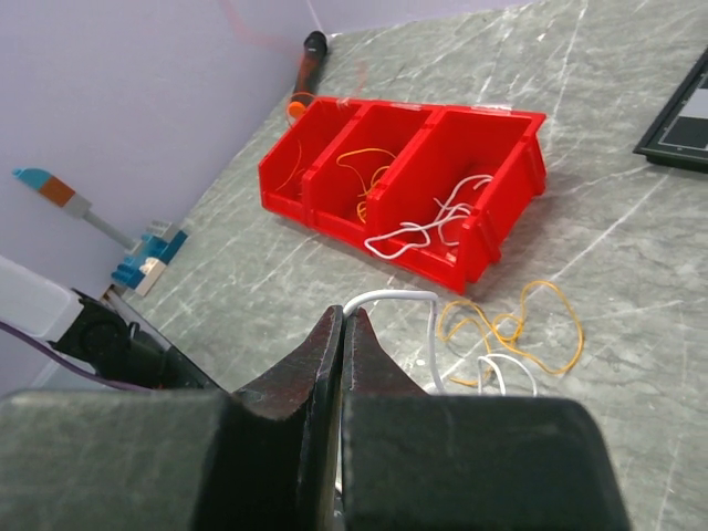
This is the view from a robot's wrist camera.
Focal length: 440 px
### At what distance from the camera does the spot at (490, 85) appear (meters)? Tell me briefly.
Depth: 0.589m.

### At what distance from the camera does the spot at (116, 293) appear (meters)? Tell me briefly.
Depth: 0.776m.

### At what distance from the camera does the spot at (97, 118) appear (meters)? Tell me briefly.
Depth: 0.707m.

### At what distance from the camera does the spot at (279, 157) appear (meters)? Tell me briefly.
Depth: 0.623m.

### At what distance from the camera does the spot at (666, 187) appear (meters)? Tell me briefly.
Depth: 0.387m.

